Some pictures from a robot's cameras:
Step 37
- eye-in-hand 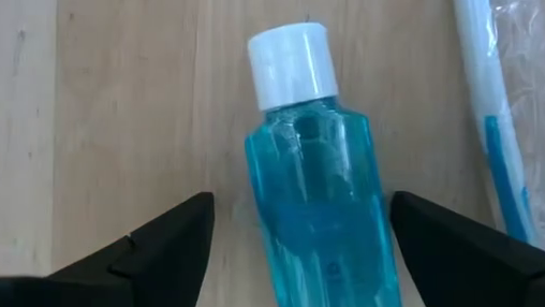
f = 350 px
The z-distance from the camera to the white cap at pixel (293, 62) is 9.3 centimetres.
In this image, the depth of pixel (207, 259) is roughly 10.1 centimetres.
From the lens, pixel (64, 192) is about 11.1 centimetres away.
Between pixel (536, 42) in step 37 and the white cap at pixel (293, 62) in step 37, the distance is 7.0 centimetres.
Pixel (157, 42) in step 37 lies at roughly 10.4 centimetres from the camera.
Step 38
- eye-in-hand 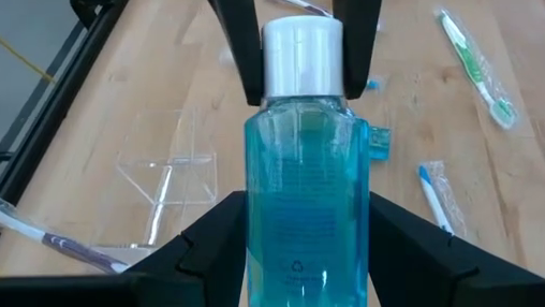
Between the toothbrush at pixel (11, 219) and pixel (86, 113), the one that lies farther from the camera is pixel (86, 113).
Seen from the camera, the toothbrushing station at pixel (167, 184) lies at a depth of 36.3 centimetres.
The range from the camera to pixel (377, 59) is 41.3 centimetres.
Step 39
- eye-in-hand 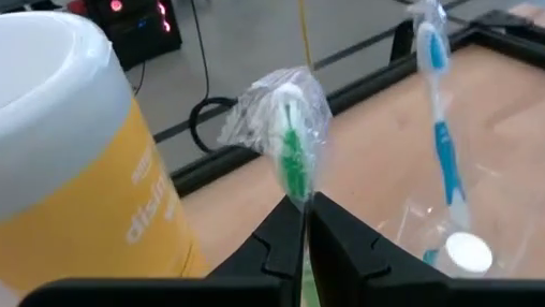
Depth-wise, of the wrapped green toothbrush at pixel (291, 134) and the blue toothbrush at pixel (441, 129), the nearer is the wrapped green toothbrush.
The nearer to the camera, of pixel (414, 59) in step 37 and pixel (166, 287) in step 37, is pixel (166, 287) in step 37.
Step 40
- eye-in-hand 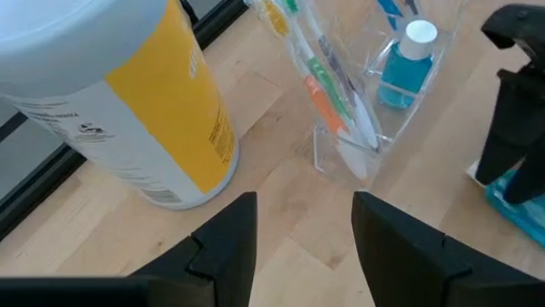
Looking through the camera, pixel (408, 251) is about 7.1 centimetres away.
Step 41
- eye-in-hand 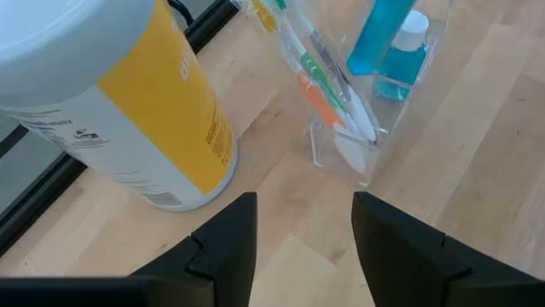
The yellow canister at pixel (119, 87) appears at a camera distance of 16.3 centimetres.
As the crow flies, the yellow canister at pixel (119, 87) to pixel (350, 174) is 20.9 centimetres.
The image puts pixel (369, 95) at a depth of 33.6 centimetres.
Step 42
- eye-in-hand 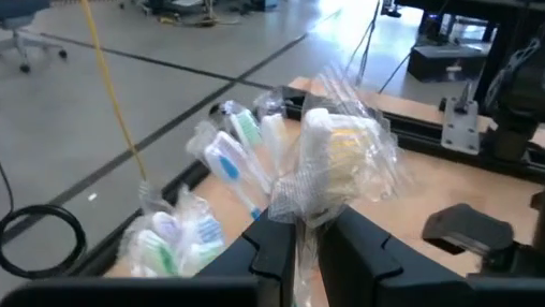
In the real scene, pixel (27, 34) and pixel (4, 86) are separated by 111.8 centimetres, point to point.
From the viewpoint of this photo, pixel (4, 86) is 258.7 centimetres away.
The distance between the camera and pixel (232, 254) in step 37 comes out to 10.9 centimetres.
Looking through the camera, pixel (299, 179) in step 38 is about 9.2 centimetres away.
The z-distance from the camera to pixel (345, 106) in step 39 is 41.3 centimetres.
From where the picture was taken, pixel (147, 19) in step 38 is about 52.0 centimetres away.
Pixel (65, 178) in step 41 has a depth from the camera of 33.8 centimetres.
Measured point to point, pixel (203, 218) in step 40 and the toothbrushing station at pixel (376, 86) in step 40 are 20.9 centimetres apart.
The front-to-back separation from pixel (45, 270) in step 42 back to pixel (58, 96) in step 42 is 120.2 centimetres.
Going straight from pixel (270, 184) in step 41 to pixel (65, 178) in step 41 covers 20.3 centimetres.
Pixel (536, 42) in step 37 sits 9.7 centimetres from the camera.
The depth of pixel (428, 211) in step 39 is 30.8 centimetres.
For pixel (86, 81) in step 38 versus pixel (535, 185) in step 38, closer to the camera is pixel (535, 185) in step 38.
